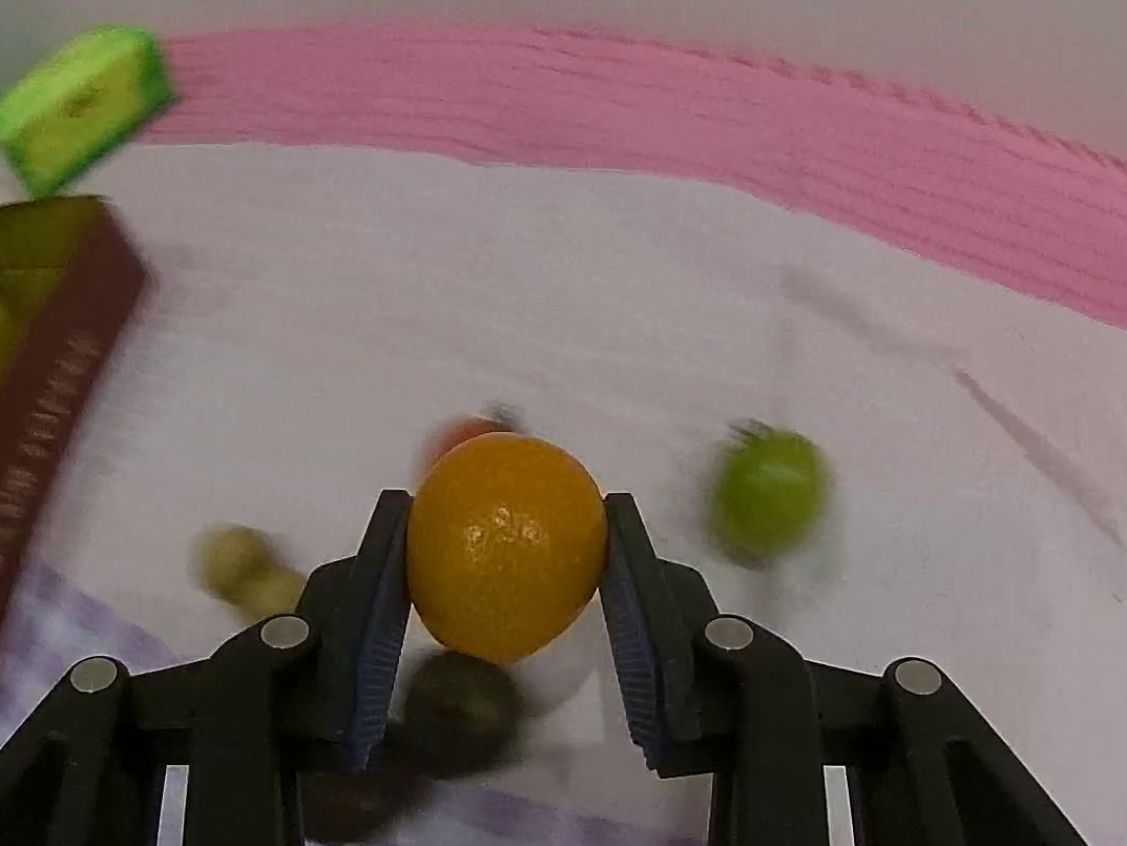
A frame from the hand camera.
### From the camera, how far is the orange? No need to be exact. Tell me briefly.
Somewhere near 10 centimeters.

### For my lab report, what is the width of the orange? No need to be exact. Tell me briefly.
Roughly 3 centimeters.

